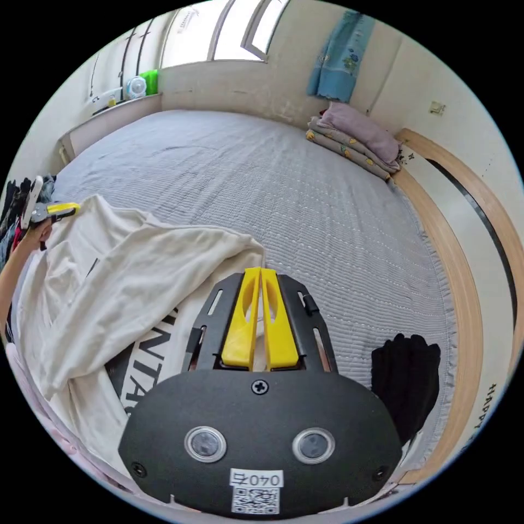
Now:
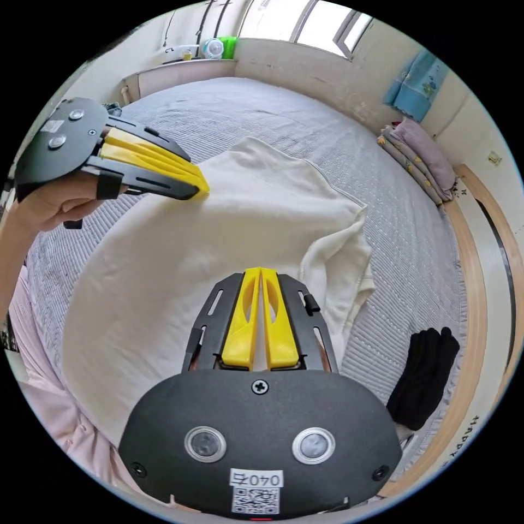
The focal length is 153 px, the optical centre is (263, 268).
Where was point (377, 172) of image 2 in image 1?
[302, 171]
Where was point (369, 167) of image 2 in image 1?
[290, 169]
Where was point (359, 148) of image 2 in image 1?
[280, 152]
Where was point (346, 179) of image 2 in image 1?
[253, 197]
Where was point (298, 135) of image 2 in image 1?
[202, 163]
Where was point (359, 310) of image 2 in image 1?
hidden
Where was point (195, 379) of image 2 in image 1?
on the gripper
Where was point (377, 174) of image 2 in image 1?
[301, 174]
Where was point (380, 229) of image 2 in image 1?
[300, 242]
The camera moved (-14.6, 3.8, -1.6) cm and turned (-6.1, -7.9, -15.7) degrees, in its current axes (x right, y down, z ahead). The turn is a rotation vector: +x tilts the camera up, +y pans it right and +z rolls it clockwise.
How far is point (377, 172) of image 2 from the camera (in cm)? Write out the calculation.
In image 1: (302, 171)
Lens distortion: too large to triangulate
Estimated depth ≈ 41.6 cm
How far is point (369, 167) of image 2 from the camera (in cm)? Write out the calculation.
In image 1: (290, 169)
Lens distortion: too large to triangulate
Estimated depth ≈ 40.8 cm
